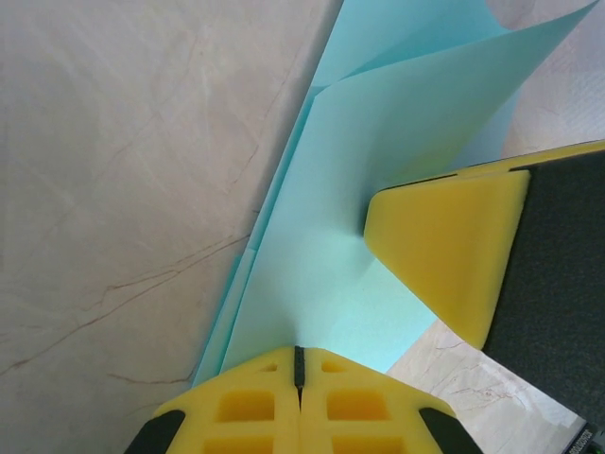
1. Find the depth of point (145, 392). Give it in cm. A rough figure will do. Reply in plain English.
The camera is 7 cm from point (145, 392).
2. Find the depth of the paper at (378, 180). Give it in cm. A rough figure will do. Reply in plain English.
The camera is 10 cm from the paper at (378, 180).
3. Find the depth of point (173, 80). Give it in cm. A rough figure will do. Reply in plain English.
The camera is 6 cm from point (173, 80).
4. Find the depth of point (394, 172). Give it in cm. A rough figure will do. Reply in plain English.
The camera is 10 cm from point (394, 172).
5. Find the depth of point (505, 330). Give it in cm. A rough figure will do. Reply in plain English.
The camera is 7 cm from point (505, 330).
